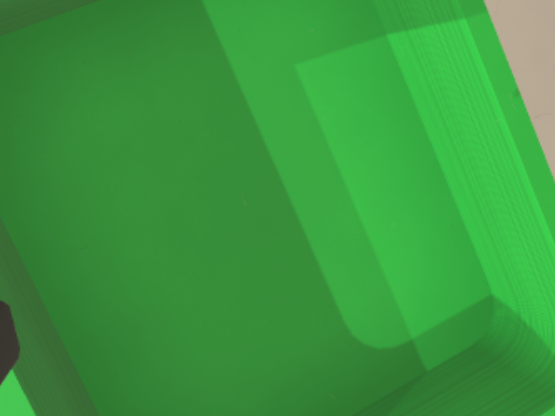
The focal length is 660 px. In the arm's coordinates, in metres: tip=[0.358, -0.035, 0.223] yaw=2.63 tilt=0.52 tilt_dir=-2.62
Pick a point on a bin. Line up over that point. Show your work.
Bin: at (249, 180)
Going straight down, the gripper lands at: (224, 226)
Offset right in the image: about 0.008 m
Offset up in the image: about 0.016 m
Image right, in the arm's axes = (cos(yaw), sin(yaw)) = (cos(2.63), sin(2.63)) = (-0.872, 0.490)
Image up, in the arm's axes = (-sin(yaw), cos(yaw)) = (-0.490, -0.872)
Move = offset right * image right + offset up * image up = 0.008 * (-0.872, 0.490) + 0.016 * (-0.490, -0.872) = (-0.015, -0.010) m
New position = tip + move = (0.358, -0.035) + (-0.015, -0.010) = (0.343, -0.045) m
Length of the move = sqrt((-0.015)^2 + (-0.010)^2) = 0.018 m
Already lined up (within 0.02 m)? 0.018 < 0.02, so yes
